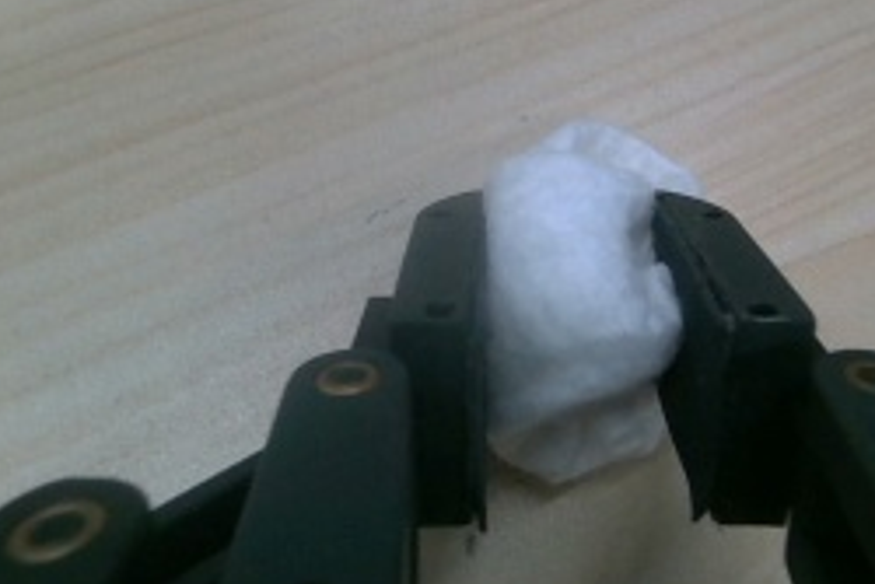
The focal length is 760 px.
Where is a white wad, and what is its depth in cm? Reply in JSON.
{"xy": [579, 298], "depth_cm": 7.8}
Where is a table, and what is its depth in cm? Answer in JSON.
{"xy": [106, 15], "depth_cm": 12.6}
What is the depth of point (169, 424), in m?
0.103
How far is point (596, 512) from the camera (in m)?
0.105
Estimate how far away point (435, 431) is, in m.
0.072
